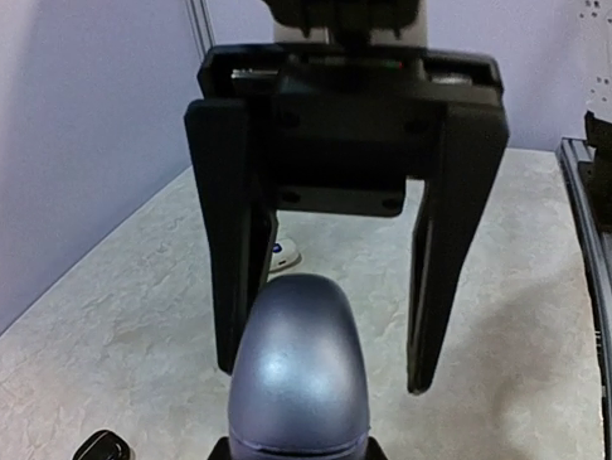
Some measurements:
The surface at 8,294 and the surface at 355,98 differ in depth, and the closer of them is the surface at 355,98.
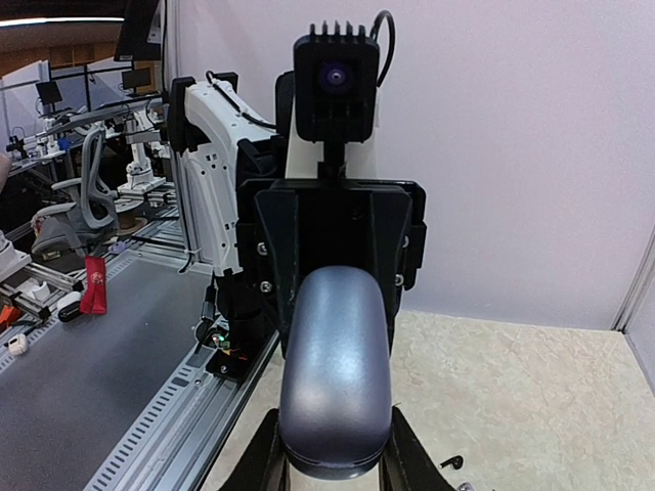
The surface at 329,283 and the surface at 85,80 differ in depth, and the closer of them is the surface at 329,283.
